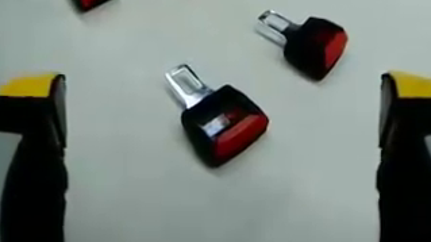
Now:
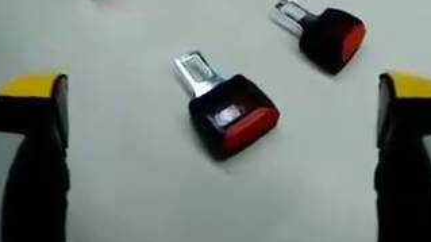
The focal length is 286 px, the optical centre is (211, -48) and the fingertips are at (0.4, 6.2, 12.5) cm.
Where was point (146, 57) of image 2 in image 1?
[136, 72]
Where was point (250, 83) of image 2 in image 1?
[239, 92]
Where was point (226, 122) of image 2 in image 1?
[217, 130]
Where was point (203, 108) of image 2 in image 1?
[194, 118]
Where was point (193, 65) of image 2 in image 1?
[183, 78]
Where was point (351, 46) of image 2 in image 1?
[334, 53]
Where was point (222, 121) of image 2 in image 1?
[213, 129]
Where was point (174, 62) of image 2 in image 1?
[165, 76]
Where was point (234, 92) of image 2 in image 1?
[223, 102]
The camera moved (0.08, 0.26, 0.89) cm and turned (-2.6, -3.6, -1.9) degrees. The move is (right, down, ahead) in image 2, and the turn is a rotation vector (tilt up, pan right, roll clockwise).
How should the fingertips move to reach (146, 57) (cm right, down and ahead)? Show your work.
In image 1: (136, 72)
Lens distortion: too large to triangulate
Depth: about 22.3 cm
Right of the camera: about -5.4 cm
Down from the camera: about 8.8 cm
From the fingertips = (right, down, depth) - fingertips = (-5.4, 8.8, 22.3) - (0.4, 6.2, 12.5) = (-5.8, 2.6, 9.8) cm
Would the fingertips close on that exact spot? no
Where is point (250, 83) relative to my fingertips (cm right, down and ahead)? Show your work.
In image 1: (239, 92)
Lens distortion: too large to triangulate
Depth: about 17.9 cm
Right of the camera: about 2.7 cm
Down from the camera: about 8.9 cm
From the fingertips = (right, down, depth) - fingertips = (2.7, 8.9, 17.9) - (0.4, 6.2, 12.5) = (2.3, 2.7, 5.4) cm
Would the fingertips close on that exact spot? no
